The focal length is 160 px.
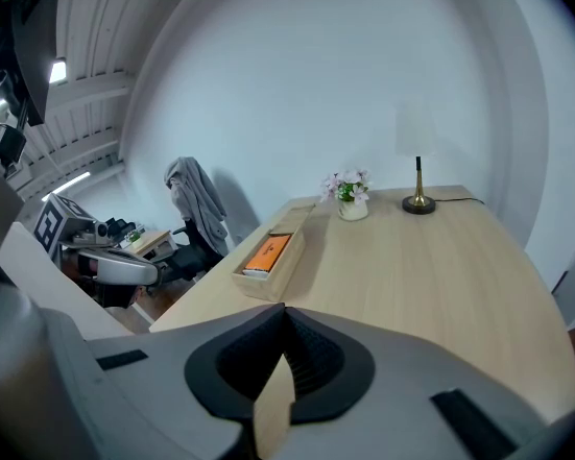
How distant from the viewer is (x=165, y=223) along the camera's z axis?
2.136 m

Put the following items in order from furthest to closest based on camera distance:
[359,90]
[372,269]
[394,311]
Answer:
[359,90] > [372,269] > [394,311]

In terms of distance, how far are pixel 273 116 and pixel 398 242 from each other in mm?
917

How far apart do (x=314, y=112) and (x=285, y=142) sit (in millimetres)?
245

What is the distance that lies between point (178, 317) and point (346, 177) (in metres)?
0.712

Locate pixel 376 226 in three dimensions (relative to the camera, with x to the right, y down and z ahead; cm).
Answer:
(30.9, -1.0, 51.0)

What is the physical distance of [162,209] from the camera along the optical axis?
2.154 metres

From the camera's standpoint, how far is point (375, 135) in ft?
2.112

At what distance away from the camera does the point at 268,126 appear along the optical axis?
0.861 meters

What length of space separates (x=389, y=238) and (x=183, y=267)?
1347 mm

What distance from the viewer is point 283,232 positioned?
529mm

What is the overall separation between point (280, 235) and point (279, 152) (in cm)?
64.9

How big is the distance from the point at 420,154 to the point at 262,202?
1.010m

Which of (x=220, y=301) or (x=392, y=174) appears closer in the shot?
(x=220, y=301)

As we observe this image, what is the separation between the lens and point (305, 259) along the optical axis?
49.1cm

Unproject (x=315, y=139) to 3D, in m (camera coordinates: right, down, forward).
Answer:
(0.157, -0.500, 0.789)

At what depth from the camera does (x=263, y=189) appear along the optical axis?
3.683ft

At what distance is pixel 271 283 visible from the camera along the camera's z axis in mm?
360

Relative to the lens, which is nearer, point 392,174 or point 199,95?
point 392,174

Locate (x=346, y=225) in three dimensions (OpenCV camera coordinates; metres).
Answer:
(0.226, -0.015, 0.578)

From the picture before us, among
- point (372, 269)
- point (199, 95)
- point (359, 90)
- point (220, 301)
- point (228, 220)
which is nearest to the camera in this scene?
point (372, 269)

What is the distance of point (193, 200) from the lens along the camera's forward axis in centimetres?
100.3
